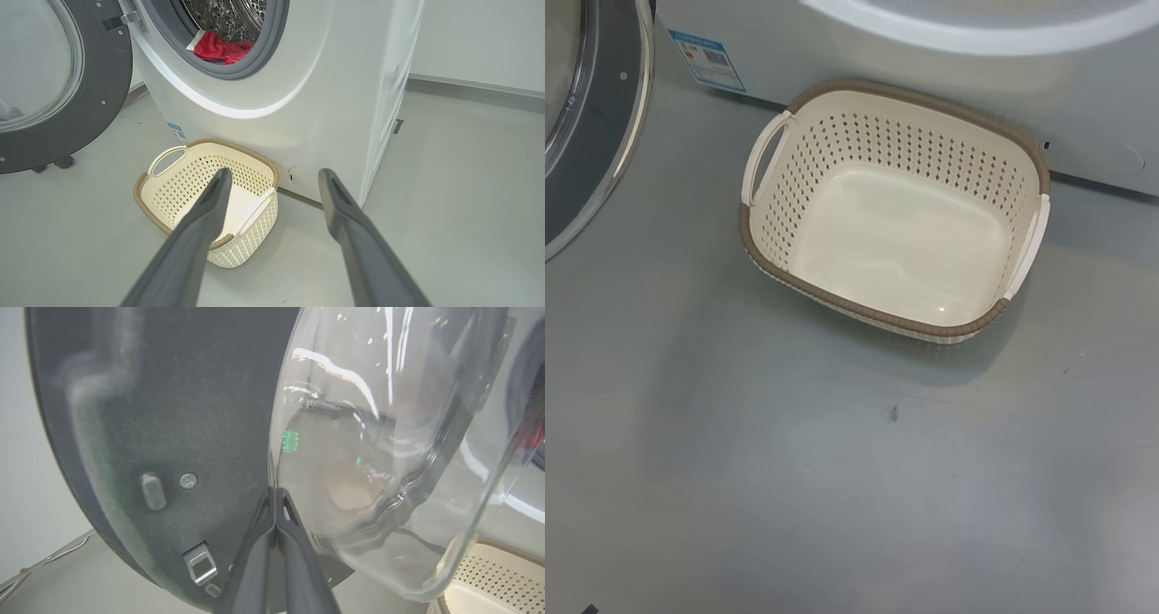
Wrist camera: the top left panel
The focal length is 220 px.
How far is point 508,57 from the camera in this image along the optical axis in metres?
0.617

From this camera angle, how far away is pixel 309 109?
1.189 feet

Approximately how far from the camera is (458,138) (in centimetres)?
62.6

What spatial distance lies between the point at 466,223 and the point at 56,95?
2.723 feet

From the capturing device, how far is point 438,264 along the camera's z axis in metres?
0.385

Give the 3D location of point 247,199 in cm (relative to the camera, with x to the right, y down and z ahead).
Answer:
(-6.4, 11.7, 56.4)

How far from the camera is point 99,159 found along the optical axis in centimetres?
84.3

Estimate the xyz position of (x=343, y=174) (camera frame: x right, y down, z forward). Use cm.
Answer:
(13.0, 3.9, 41.0)

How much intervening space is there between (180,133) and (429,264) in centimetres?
66.3

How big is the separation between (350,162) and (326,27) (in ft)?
0.680

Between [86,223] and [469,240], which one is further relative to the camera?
[86,223]

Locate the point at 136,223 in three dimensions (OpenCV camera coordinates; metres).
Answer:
(-0.366, 0.186, 0.573)

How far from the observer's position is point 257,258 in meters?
0.444

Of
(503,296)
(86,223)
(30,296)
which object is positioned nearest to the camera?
(503,296)

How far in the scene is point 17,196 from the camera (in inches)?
28.35

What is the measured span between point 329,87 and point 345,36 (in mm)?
66

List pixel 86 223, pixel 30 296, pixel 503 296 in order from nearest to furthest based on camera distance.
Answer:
pixel 503 296, pixel 30 296, pixel 86 223

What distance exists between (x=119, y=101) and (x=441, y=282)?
70.4 cm

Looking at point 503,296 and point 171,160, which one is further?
point 171,160

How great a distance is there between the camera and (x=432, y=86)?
808 millimetres

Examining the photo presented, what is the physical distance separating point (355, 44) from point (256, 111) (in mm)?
213

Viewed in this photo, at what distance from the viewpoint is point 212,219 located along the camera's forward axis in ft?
0.276
